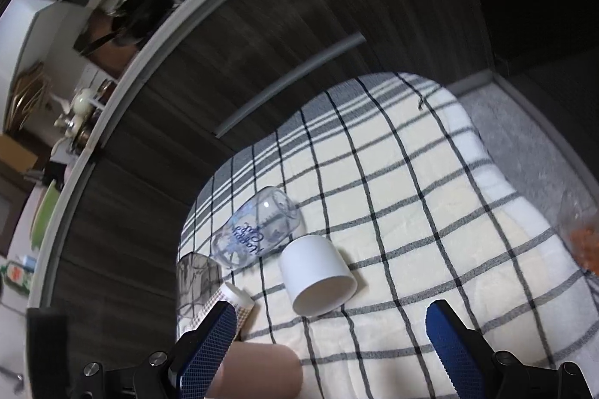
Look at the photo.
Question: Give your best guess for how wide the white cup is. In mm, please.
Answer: 64 mm

